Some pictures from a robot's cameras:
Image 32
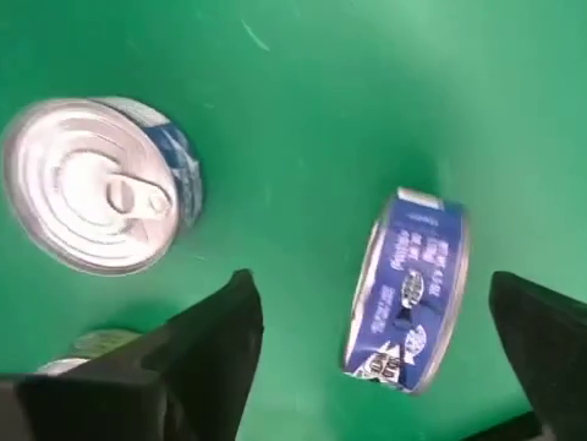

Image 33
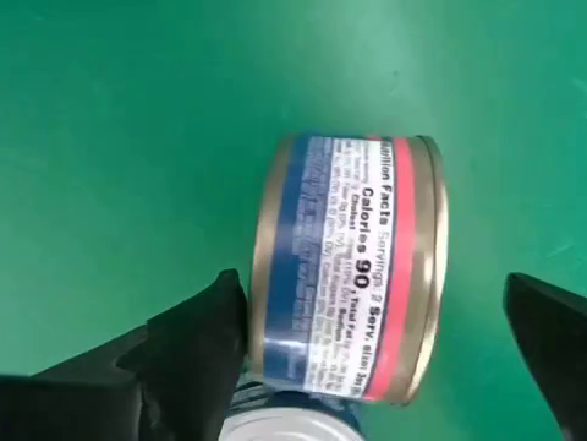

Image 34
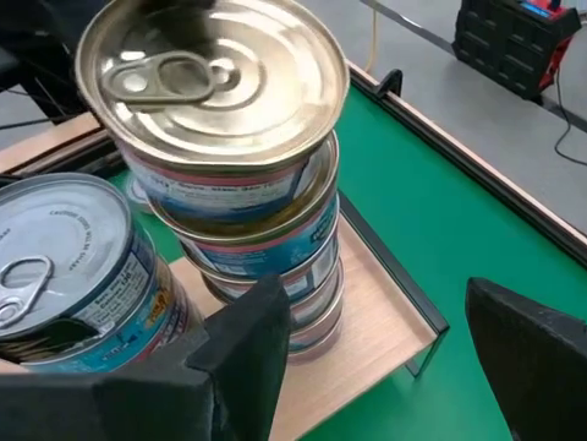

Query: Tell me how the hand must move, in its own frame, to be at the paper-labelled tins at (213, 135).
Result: 0.053m left, 0.038m up and 0.031m forward from the fingertips.
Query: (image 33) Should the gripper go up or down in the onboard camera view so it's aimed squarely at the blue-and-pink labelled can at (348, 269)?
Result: Up, in its own frame.
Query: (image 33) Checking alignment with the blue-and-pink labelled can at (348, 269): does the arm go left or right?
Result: Left, that's it.
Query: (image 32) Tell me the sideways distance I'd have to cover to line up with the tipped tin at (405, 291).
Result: Around 0.007m right.
